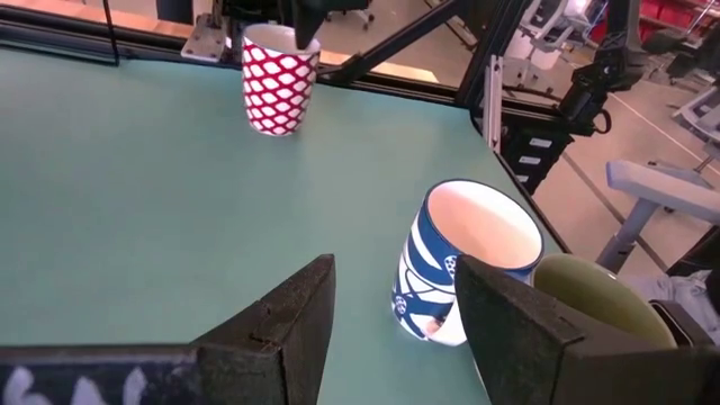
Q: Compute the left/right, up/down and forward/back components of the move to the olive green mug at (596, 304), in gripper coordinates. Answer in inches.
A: right: 6.2 in / down: 3.9 in / forward: 4.9 in
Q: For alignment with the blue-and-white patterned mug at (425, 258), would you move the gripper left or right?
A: right
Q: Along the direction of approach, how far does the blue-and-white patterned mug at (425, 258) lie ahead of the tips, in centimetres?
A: 11.2 cm
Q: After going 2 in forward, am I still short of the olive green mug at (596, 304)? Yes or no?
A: yes
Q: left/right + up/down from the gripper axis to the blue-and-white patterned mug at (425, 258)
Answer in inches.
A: right: 1.2 in / down: 2.2 in
